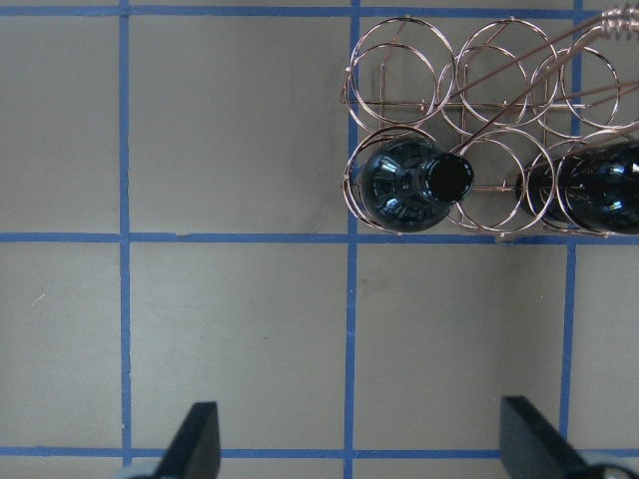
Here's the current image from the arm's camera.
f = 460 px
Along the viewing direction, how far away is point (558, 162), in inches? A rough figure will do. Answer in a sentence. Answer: The distance between the lens and point (558, 162) is 16 in.
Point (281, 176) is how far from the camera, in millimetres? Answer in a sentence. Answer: Point (281, 176) has a depth from the camera of 493 mm.
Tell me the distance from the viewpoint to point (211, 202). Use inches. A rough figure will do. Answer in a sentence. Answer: Point (211, 202) is at a depth of 19 in.
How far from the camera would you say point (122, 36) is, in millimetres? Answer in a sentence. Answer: Point (122, 36) sits 483 mm from the camera.
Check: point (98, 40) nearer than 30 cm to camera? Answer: No.
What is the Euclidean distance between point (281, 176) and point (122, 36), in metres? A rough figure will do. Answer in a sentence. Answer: The distance from point (281, 176) to point (122, 36) is 0.22 m.
